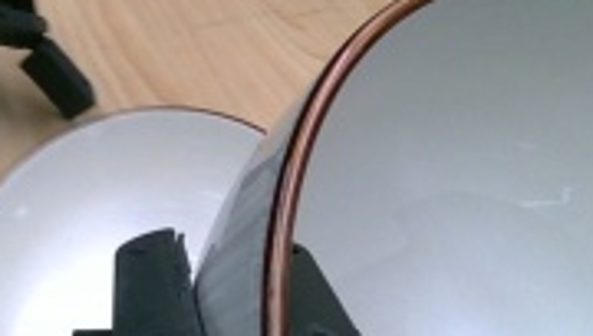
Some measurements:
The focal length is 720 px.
> Need depth of pixel column 416, row 192 from the camera.
Roughly 5.6 inches
> Pixel column 413, row 130 — depth?
Roughly 5.3 inches
> Depth check: which is nearer the camera, pixel column 452, row 219 or pixel column 24, row 179?
Pixel column 452, row 219
> What's the camera's distance to pixel column 347, row 199?
Roughly 5.3 inches
